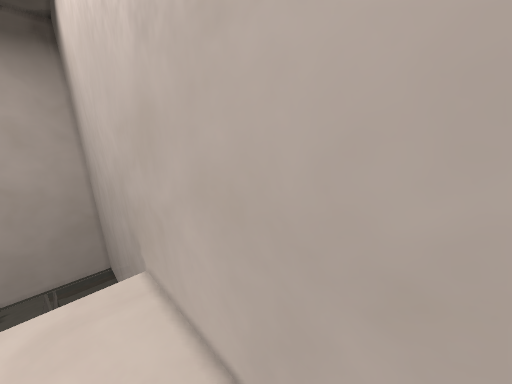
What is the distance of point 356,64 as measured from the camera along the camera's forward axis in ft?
0.517

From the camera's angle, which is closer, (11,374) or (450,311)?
(450,311)

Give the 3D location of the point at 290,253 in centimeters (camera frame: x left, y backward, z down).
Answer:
(-4.3, -24.7, 7.7)

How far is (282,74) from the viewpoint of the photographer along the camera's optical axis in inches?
8.17

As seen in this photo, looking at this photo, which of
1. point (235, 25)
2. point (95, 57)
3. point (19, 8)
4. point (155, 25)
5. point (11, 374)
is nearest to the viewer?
point (235, 25)

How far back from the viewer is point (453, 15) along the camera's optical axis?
117 mm

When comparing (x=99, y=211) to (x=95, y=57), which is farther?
(x=99, y=211)

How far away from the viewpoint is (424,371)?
16.4cm

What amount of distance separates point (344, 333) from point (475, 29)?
10.55 inches

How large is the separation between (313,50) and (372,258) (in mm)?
197

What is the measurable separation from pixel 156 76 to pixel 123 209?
2.792 ft

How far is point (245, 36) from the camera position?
0.233 m

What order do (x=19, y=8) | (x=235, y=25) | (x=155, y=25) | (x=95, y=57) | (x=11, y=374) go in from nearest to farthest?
1. (x=235, y=25)
2. (x=155, y=25)
3. (x=11, y=374)
4. (x=95, y=57)
5. (x=19, y=8)

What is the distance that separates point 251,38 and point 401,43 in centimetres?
15.9

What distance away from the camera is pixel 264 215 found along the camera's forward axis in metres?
0.268

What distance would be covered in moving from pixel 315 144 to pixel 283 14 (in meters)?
0.132

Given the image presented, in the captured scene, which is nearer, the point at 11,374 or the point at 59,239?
the point at 11,374

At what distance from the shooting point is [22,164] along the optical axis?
6.100 feet

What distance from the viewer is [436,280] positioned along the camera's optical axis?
0.147m

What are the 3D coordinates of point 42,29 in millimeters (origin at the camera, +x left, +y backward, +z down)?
(2035, -1872, -1549)

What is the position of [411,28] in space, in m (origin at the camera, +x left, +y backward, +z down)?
(-0.104, -0.131, -0.109)

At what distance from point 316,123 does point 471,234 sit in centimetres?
14.0

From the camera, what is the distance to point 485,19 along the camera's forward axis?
109 mm
